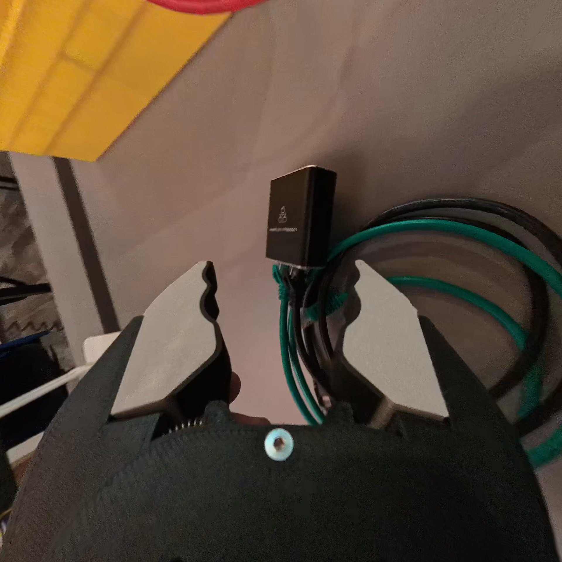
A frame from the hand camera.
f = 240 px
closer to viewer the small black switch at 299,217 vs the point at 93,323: the small black switch at 299,217
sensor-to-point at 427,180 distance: 141 millimetres
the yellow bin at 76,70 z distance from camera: 183 millimetres
